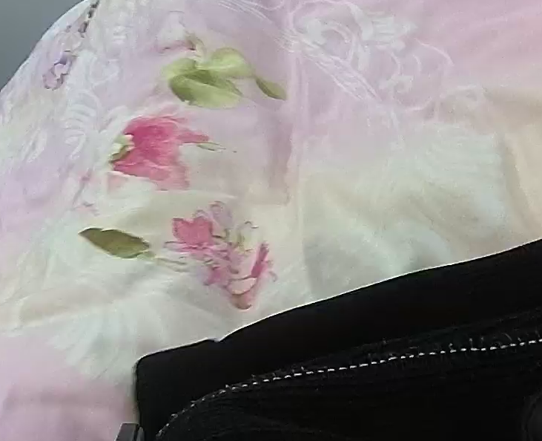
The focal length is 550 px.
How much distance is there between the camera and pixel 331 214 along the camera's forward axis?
277mm

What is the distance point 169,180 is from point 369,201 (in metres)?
0.117

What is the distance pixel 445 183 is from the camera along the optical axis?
0.258 metres

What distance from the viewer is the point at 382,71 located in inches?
13.59

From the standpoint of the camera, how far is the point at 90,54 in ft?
1.755

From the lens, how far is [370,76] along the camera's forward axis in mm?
349

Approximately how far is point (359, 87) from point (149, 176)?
14.7cm

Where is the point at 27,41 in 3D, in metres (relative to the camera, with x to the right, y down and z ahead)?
(-1.010, -0.811, 2.128)

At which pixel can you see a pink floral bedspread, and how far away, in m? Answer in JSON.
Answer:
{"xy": [359, 112], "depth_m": 0.333}

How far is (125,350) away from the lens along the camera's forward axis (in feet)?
0.743

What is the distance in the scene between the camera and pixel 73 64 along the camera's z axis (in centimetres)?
56.5

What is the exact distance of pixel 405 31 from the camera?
35.3cm

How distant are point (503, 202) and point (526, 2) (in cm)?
15.9

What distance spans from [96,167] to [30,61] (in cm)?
59.9

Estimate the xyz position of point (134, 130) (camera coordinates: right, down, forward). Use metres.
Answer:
(-0.089, -0.062, 0.357)

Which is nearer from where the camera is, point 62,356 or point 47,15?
point 62,356

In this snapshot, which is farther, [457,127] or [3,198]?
[3,198]

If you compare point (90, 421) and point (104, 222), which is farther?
point (104, 222)
